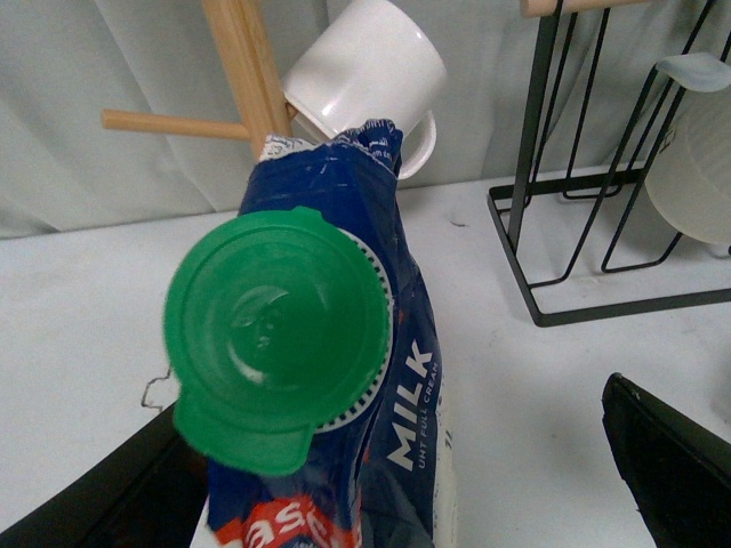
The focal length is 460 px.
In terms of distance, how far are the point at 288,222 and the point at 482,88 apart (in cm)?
30.1

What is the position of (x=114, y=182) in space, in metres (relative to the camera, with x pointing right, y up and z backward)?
(-0.199, 0.079, -0.359)

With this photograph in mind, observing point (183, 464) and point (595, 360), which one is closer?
point (183, 464)

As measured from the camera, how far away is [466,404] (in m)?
0.267

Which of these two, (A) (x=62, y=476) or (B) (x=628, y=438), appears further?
(A) (x=62, y=476)

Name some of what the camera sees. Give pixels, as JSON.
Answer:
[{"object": "milk", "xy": [394, 388]}]

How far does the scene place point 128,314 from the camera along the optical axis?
13.53 inches

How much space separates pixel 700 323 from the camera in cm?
28.7

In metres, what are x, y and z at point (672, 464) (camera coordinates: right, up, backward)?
(0.053, -0.032, -0.079)

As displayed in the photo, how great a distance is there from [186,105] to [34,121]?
4.14 inches

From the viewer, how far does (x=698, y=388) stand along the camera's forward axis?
0.849ft

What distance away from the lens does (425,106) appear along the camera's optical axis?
0.240 meters

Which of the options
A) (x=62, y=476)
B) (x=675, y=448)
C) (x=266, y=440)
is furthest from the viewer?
(x=62, y=476)

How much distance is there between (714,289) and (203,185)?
0.378 meters

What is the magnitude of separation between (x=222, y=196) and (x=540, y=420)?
295 mm

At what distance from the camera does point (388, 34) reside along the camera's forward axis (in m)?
0.213

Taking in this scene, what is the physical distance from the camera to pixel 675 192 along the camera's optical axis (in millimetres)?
240

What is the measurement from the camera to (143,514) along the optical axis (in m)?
0.069
